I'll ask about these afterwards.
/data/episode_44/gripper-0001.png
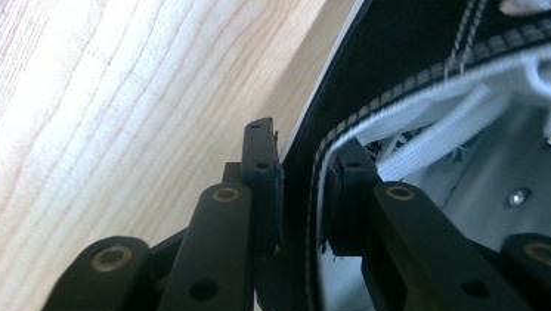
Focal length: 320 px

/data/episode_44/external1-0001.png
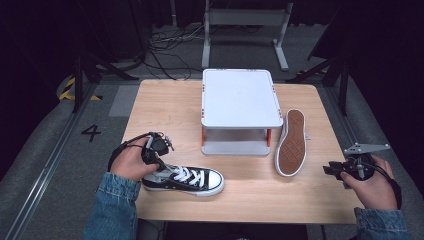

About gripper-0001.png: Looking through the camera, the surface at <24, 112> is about 142 mm away.
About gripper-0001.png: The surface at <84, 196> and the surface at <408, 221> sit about 143 mm from each other.
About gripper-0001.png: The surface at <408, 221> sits 67 mm from the camera.
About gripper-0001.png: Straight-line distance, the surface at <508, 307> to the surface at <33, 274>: 192 mm.
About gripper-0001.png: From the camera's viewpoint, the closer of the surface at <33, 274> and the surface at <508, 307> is the surface at <508, 307>.
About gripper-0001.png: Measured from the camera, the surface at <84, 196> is 149 mm away.
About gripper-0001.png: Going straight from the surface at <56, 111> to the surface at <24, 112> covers 15 mm.
